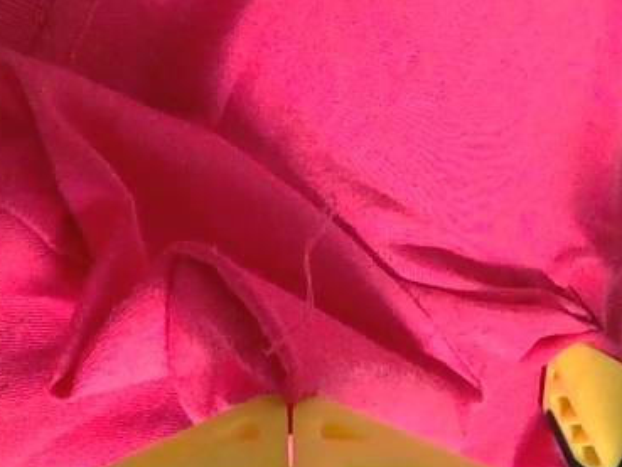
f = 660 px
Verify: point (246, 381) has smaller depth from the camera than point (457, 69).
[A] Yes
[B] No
A
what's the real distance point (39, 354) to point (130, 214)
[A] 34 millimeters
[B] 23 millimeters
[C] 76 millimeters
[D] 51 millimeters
A
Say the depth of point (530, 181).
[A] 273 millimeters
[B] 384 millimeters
A
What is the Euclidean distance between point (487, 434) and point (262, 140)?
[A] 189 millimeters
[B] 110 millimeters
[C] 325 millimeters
A
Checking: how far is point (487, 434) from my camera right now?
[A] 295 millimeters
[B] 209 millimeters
A
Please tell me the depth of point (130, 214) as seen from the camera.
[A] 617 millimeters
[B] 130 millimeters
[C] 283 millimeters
B
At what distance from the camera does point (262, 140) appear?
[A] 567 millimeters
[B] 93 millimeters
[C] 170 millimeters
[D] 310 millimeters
C
